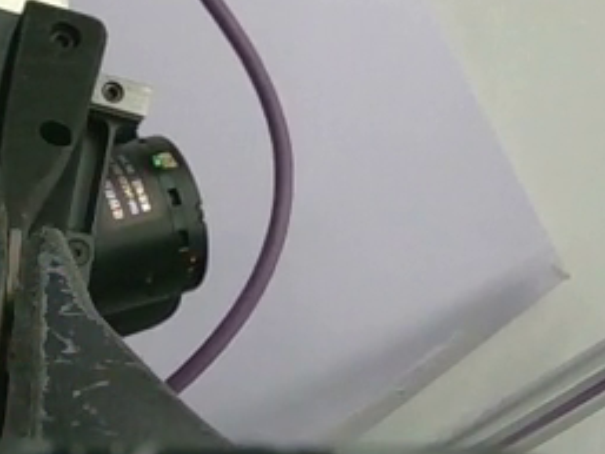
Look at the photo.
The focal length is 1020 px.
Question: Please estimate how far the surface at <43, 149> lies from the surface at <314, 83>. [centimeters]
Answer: 62.8 cm

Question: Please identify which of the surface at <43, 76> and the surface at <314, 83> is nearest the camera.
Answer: The surface at <43, 76>

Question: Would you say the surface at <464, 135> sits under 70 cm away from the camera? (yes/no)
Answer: No

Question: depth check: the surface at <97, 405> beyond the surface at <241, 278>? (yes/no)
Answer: No

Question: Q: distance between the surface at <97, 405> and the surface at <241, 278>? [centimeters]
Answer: 77.0 cm

